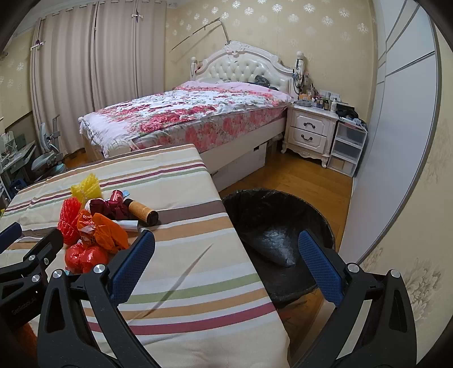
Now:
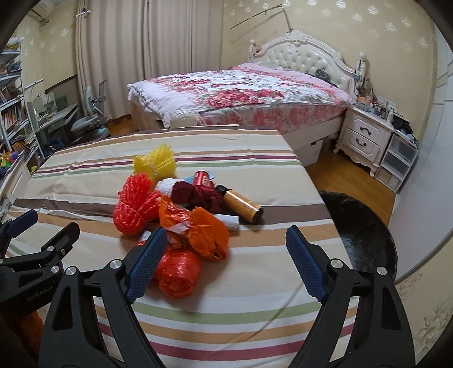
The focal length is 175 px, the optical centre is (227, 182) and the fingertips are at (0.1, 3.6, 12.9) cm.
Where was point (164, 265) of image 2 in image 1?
[82, 257]
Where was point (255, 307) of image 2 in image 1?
[148, 290]
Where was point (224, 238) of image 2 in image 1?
[122, 236]
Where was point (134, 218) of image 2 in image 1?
[69, 230]
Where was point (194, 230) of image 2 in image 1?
[96, 229]
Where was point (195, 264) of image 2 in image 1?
[101, 256]
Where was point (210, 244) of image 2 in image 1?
[109, 240]
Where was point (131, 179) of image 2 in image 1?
[65, 202]
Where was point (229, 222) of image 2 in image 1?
[128, 225]
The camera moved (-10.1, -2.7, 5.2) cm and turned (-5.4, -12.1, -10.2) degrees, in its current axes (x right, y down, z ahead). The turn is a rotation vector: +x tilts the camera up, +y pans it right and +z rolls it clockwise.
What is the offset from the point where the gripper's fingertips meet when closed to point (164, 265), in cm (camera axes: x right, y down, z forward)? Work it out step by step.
Same point in image 1: (82, 257)
Lens distortion: too large to triangulate
Estimated depth ≈ 13.7 cm
Right of the camera ≈ -5.6 cm
Down from the camera ≈ 7.5 cm
Offset = (right, down, depth) − fingertips = (-5.6, 7.5, 13.7) − (0.1, 3.6, 12.9) = (-5.7, 3.9, 0.8) cm
Would closing now pinch that exact spot? no
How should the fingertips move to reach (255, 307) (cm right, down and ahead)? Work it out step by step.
Same point in image 1: (148, 290)
Lens distortion: too large to triangulate
Estimated depth ≈ 13.6 cm
Right of the camera ≈ 2.8 cm
Down from the camera ≈ 12.1 cm
Offset = (right, down, depth) − fingertips = (2.8, 12.1, 13.6) − (0.1, 3.6, 12.9) = (2.7, 8.5, 0.7) cm
Would closing now pinch that exact spot? no
